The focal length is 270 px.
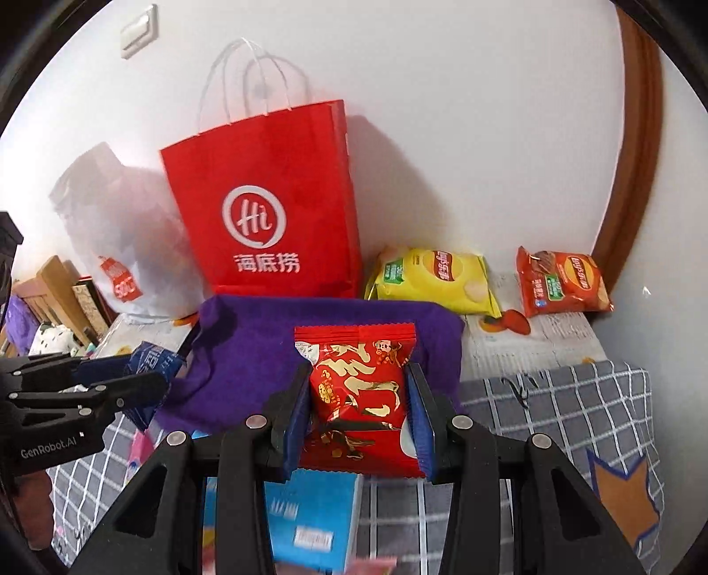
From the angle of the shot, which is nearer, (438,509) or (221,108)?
(438,509)

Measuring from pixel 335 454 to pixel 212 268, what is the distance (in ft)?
1.150

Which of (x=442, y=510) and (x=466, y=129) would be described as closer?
(x=442, y=510)

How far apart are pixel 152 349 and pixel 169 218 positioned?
0.976ft

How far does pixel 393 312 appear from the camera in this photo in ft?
1.124

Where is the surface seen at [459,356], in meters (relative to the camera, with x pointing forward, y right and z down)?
(0.281, 0.111, 0.061)

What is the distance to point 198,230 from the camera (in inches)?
12.25

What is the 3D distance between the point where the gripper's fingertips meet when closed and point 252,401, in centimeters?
20.5

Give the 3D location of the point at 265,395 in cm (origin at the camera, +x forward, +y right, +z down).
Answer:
(28.2, -10.5, 10.7)

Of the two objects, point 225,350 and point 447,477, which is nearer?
point 447,477

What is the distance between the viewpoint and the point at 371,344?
11.1 centimetres

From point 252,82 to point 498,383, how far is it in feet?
1.600

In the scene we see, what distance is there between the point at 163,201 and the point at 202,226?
12.9cm

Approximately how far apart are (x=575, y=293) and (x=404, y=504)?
15.08 inches

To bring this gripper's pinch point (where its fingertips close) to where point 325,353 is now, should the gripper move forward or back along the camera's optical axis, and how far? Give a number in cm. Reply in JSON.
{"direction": "back", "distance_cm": 2.1}

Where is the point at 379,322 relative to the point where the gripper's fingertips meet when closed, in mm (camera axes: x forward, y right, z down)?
(218, 25, -9)

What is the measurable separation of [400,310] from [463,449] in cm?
27.8

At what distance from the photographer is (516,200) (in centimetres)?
35.1

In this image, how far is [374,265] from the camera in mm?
404

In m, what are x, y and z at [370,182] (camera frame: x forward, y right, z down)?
(0.362, 0.017, -0.168)

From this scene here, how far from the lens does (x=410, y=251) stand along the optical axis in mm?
404

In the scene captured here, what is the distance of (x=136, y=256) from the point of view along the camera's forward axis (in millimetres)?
292

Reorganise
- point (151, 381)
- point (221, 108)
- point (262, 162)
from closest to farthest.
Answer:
1. point (151, 381)
2. point (262, 162)
3. point (221, 108)

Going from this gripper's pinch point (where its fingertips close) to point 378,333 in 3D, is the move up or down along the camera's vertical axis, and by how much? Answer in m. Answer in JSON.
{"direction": "up", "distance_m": 0.023}

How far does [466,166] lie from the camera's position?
1.086ft

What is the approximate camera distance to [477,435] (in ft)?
0.222

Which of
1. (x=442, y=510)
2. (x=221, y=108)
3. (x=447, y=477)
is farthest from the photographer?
(x=221, y=108)
